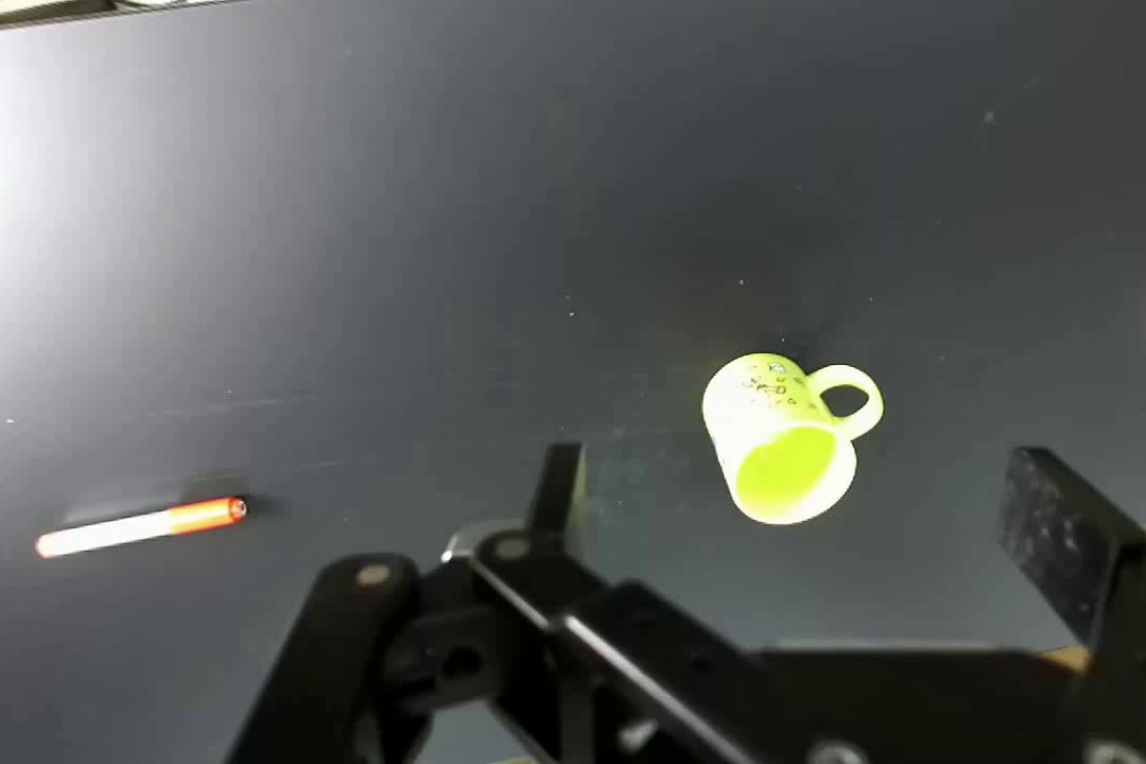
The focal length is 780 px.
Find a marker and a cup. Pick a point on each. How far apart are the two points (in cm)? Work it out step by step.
Marker: pixel (139, 528), depth ≈ 55.7 cm
Cup: pixel (761, 410), depth ≈ 52.0 cm
Offset across the image ≈ 44.8 cm
Depth offset = 55.7 - 52.0 = 3.7 cm
Distance = √(offset across the image² + depth offset²) = √(44.8² + 3.7²) = 45.0 cm
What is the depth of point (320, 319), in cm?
51.3
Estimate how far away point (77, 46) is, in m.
0.414
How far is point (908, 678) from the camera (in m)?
0.091
